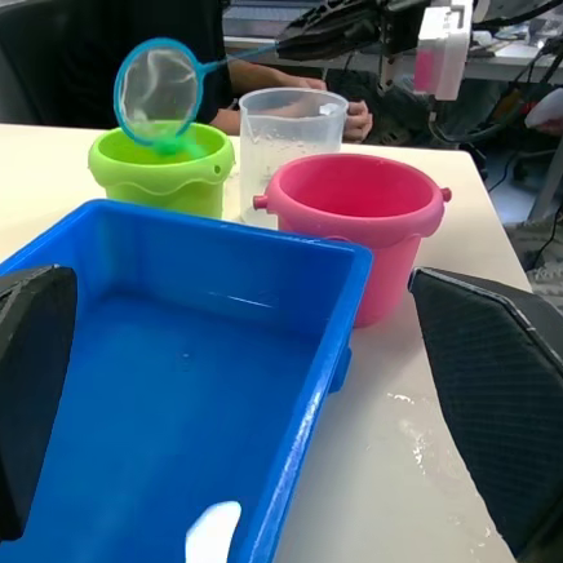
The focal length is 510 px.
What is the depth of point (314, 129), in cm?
38.3
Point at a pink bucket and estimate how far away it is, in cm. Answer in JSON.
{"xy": [376, 203], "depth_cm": 36.4}
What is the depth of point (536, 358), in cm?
6.4
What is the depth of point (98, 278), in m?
0.349
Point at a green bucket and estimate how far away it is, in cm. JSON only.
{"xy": [178, 181], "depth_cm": 35.5}
